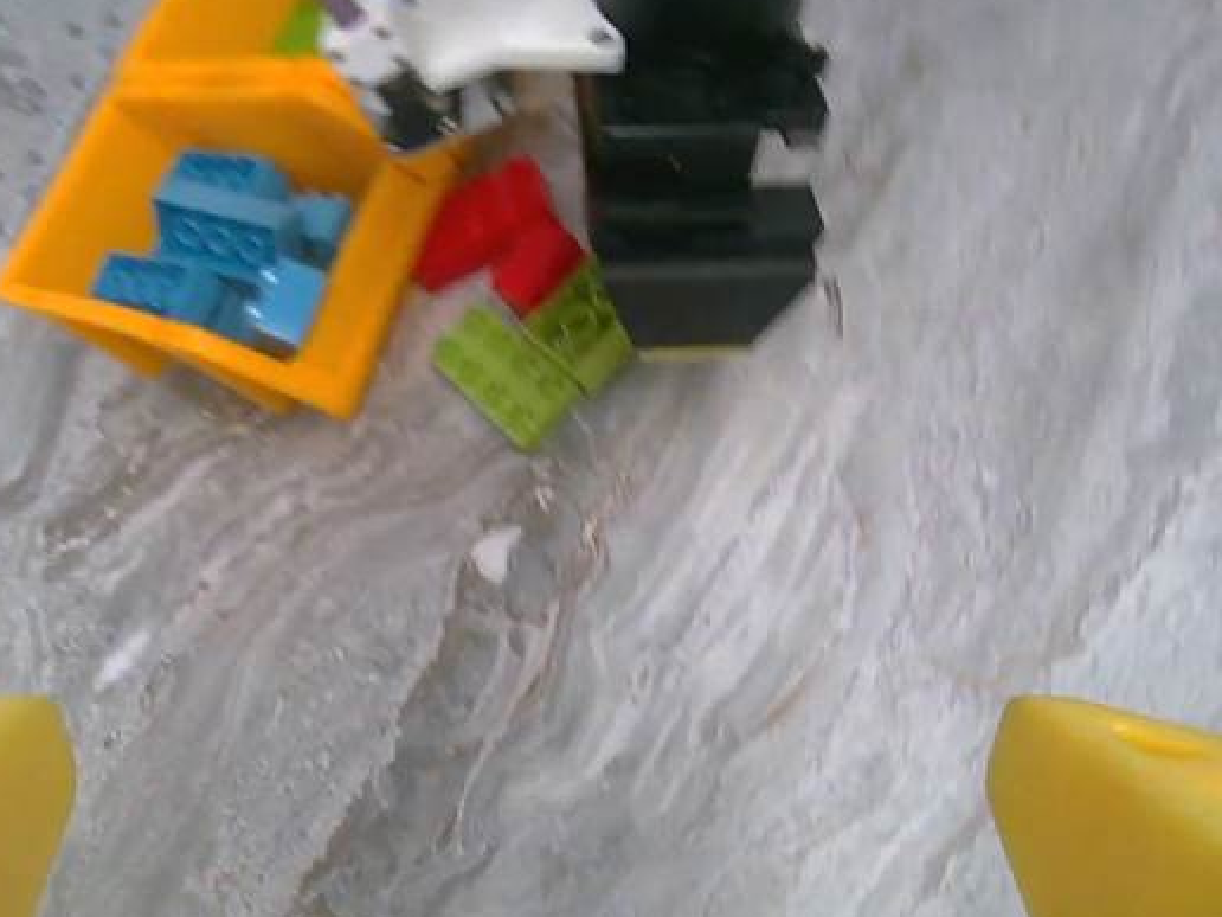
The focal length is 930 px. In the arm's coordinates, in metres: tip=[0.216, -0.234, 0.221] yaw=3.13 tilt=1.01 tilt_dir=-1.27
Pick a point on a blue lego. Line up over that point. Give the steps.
Blue lego: pixel (178, 292)
Where the gripper would land: (859, 840)
Offset right in the image ≈ -0.238 m
Offset up in the image ≈ 0.217 m
Image right, in the arm's axes = (cos(yaw), sin(yaw)) = (cos(3.13), sin(3.13)) = (-1.000, 0.012)
Image up, in the arm's axes = (-sin(yaw), cos(yaw)) = (-0.012, -1.000)
Move = offset right × image right + offset up × image up = -0.238 × (-1.000, 0.012) + 0.217 × (-0.012, -1.000) = (0.235, -0.220) m
Goal = tip + move = (0.216, -0.234) + (0.235, -0.220) = (0.451, -0.454) m
Length of the move = √(0.235² + (-0.220)²) = 0.322 m
Already lined up (within 0.02 m)? 0.322 ≥ 0.02, so no
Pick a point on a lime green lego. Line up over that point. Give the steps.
Lime green lego: pixel (510, 377)
Where the gripper would land: (859, 840)
Offset right in the image ≈ -0.100 m
Offset up in the image ≈ 0.163 m
Image right, in the arm's axes = (cos(yaw), sin(yaw)) = (cos(3.13), sin(3.13)) = (-1.000, 0.012)
Image up, in the arm's axes = (-sin(yaw), cos(yaw)) = (-0.012, -1.000)
Move = offset right × image right + offset up × image up = -0.100 × (-1.000, 0.012) + 0.163 × (-0.012, -1.000) = (0.098, -0.164) m
Goal = tip + move = (0.216, -0.234) + (0.098, -0.164) = (0.314, -0.398) m
Length of the move = √(0.098² + (-0.164)²) = 0.191 m
Already lined up (within 0.02 m)? 0.191 ≥ 0.02, so no
